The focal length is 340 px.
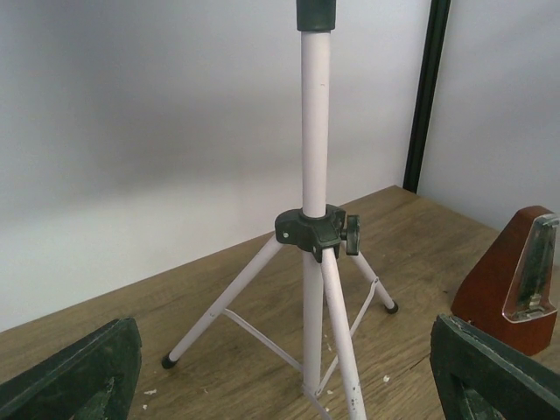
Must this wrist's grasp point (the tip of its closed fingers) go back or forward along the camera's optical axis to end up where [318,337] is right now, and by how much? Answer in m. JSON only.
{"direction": "forward", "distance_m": 0.250}

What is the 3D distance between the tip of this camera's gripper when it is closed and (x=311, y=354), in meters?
0.29

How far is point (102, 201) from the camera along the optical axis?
21.46 inches

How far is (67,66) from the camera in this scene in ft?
1.48

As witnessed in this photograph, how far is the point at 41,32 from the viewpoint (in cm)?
42.4

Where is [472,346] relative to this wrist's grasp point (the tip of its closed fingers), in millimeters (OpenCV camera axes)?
(40, -6, -21)

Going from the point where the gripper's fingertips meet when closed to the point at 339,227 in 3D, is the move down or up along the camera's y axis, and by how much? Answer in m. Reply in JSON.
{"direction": "up", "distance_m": 0.023}

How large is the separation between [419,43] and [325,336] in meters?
0.68

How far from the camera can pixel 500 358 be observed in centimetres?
6.7

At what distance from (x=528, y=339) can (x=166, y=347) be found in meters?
0.50

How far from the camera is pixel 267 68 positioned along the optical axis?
0.60 meters

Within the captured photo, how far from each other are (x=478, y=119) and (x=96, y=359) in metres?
0.87

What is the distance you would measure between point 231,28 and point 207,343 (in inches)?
19.28

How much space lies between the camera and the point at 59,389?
0.06 m

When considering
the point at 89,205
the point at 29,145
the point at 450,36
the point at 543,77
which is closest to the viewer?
the point at 29,145

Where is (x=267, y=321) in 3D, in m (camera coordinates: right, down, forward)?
(-0.025, 0.171, 0.539)

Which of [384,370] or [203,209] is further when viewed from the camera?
[203,209]

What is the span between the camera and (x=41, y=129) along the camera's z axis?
46.3cm

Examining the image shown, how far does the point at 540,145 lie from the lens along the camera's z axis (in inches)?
26.35

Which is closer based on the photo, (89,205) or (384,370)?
(384,370)

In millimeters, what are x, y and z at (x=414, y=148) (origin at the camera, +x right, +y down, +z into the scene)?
(345, -170, 900)

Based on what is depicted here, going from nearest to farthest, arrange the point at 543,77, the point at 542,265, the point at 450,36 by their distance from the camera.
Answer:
the point at 542,265
the point at 543,77
the point at 450,36

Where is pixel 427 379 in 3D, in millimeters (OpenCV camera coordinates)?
(188, 217, 444)

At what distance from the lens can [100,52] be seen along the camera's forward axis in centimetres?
46.3

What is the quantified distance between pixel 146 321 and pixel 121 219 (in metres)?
0.17

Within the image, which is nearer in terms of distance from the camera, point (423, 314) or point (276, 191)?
point (423, 314)

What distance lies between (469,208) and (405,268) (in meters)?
0.33
